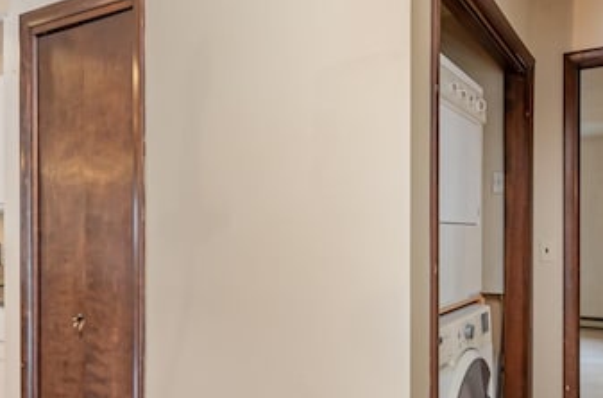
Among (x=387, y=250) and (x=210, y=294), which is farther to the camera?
(x=210, y=294)

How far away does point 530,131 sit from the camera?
257 cm

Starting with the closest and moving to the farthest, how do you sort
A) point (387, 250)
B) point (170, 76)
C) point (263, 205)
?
1. point (387, 250)
2. point (263, 205)
3. point (170, 76)

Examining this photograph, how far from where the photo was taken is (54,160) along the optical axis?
2328 mm

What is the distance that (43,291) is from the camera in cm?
232

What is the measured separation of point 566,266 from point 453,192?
1059mm

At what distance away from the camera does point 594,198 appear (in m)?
6.12

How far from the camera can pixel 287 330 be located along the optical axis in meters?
1.55

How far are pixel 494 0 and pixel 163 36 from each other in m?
1.25

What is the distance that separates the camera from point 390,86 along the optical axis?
1.38 m

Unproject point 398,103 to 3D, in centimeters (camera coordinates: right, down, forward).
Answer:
(26, -25, 137)

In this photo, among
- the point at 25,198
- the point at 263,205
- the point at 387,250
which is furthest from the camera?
the point at 25,198

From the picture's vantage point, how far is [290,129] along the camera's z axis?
1.59 metres

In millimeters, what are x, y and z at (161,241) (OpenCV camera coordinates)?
(-464, 152, 1913)

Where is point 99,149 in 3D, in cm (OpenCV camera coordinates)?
(-74, -18, 216)

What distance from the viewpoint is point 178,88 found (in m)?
1.90

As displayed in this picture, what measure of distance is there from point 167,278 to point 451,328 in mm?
992

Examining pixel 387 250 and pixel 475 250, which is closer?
pixel 387 250

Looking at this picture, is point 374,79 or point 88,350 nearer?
point 374,79

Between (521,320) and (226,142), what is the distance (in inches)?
67.8

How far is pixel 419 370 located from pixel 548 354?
5.05 feet

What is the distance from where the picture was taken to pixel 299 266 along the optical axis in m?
1.54

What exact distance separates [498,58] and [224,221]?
5.31 feet
